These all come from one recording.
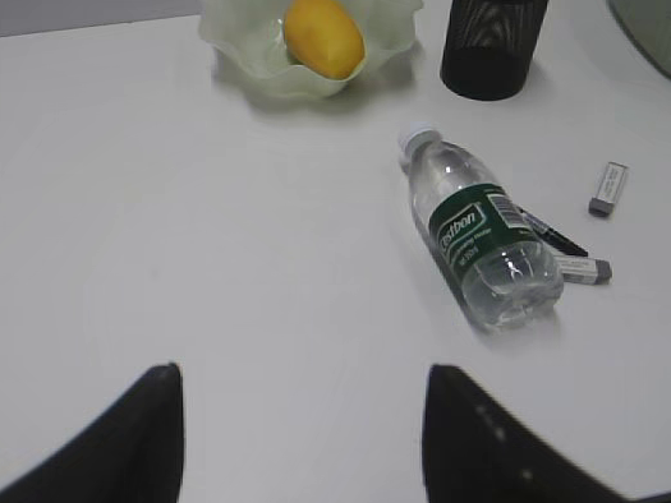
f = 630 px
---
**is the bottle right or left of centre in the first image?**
right

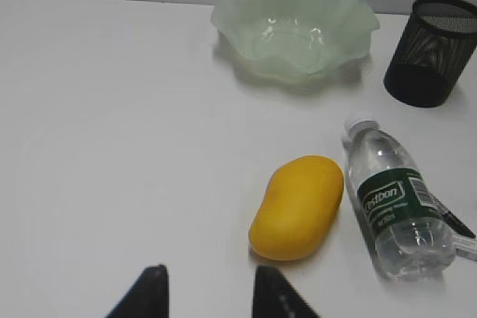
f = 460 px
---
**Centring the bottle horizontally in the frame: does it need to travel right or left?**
left

